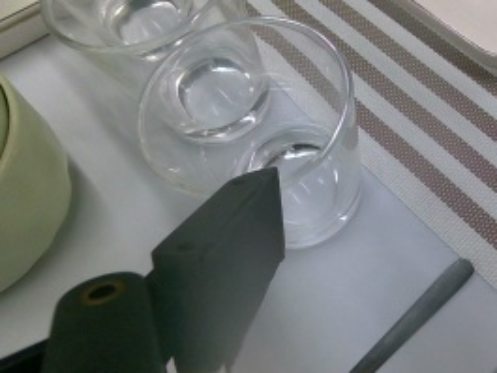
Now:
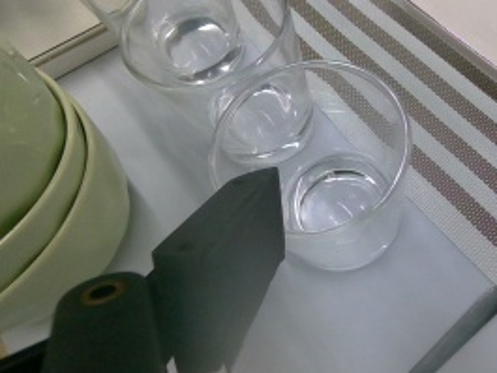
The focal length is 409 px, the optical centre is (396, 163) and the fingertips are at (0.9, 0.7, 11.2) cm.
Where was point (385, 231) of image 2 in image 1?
[343, 202]
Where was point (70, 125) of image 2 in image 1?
out of view
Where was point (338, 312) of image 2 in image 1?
[297, 290]
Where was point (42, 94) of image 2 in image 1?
out of view
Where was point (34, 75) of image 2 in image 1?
out of view
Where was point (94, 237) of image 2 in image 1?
[20, 217]
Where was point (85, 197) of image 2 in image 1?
[4, 173]
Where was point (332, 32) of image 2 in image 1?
[291, 5]
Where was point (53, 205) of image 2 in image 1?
out of view
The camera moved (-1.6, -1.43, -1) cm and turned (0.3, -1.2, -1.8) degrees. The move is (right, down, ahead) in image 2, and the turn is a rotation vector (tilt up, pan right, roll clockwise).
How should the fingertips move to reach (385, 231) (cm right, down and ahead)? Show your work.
Same point in image 1: (343, 202)
Lens distortion: small
With the camera's turn undone = (343, 202) rotated by (-0.3, 1.2, 1.8) degrees = (350, 203)
Parallax in x = 350 - 385 = -35 px
Pixels from centre = 350 - 396 = -46 px
Depth = (focal length · move right - pixels from centre · move ahead) / parallax = (409 · (-1.6) - (-46) · (-1)) / (-35) = (-654.4 - 46) / (-35) = -700.4 / (-35) = 20.0 cm
Right of the camera = (x - centre x) · depth / focal length = (385 - 396) · 20.0 / 409 = -0.5 cm
Down from the camera = (y - centre y) · depth / focal length = (231 - 163) · 20.0 / 409 = 3.3 cm
Offset = (right, down, depth) - fingertips = (-0.5, 3.3, 20.0) - (0.9, 0.7, 11.2) = (-1.4, 2.6, 8.8) cm
Would the fingertips close on that exact spot? no
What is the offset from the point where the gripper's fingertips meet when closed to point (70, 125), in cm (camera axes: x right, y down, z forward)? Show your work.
Same point in image 1: out of view, so can't triangulate
Depth ≈ 16.5 cm
Right of the camera ≈ -13.3 cm
Down from the camera ≈ -1.6 cm
Offset = (right, down, depth) - fingertips = (-13.3, -1.6, 16.5) - (0.9, 0.7, 11.2) = (-14.2, -2.3, 5.3) cm
Would the fingertips close on that exact spot? no
